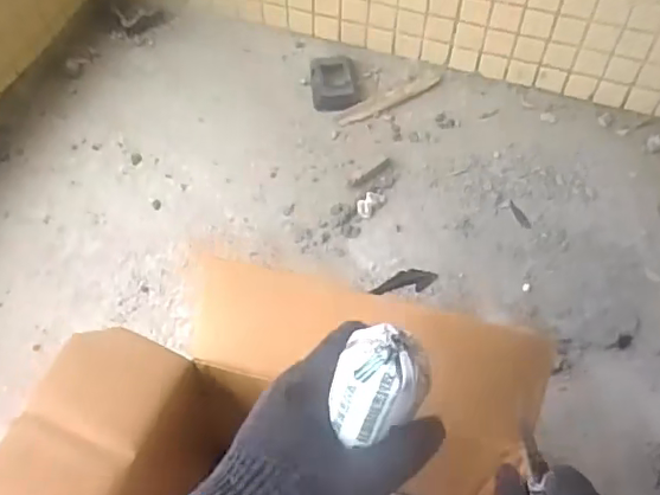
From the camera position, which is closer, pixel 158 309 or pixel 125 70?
pixel 158 309

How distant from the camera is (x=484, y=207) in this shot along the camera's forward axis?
1.00 meters

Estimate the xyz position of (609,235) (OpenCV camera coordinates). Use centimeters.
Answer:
(40.8, -1.8, 96.7)

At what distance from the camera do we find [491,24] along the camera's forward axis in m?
1.03

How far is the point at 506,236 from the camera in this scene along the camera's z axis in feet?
3.17

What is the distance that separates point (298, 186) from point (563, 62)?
466 millimetres

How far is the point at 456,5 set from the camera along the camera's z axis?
1028 millimetres

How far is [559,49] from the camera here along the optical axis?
1033 millimetres

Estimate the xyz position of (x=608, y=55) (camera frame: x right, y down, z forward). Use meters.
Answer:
(0.427, -0.295, 1.016)

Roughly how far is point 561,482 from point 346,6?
0.84 meters

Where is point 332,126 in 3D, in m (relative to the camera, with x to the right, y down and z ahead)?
(0.004, -0.196, 1.070)

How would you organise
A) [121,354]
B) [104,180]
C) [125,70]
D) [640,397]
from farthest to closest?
[125,70], [104,180], [640,397], [121,354]

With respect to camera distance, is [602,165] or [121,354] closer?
[121,354]

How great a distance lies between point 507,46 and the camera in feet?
3.46

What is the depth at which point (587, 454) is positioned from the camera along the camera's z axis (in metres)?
0.80

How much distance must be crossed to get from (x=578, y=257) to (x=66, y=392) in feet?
2.31

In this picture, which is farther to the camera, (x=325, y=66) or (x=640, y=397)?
(x=325, y=66)

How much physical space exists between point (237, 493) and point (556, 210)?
0.78m

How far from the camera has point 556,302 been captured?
905 millimetres

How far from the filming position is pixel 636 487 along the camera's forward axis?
77.6cm

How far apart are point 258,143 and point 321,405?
0.74 metres

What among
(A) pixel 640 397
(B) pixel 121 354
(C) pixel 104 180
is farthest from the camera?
(C) pixel 104 180

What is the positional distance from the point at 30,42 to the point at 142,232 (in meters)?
0.38
